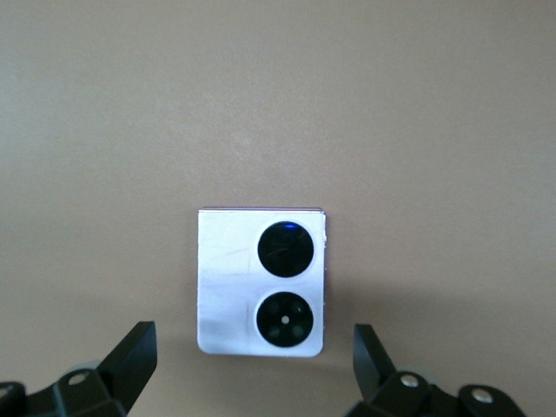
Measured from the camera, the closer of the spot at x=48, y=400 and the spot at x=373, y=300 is the spot at x=48, y=400.
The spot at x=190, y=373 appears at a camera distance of 0.210m.
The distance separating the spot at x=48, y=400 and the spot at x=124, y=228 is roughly 0.127m.
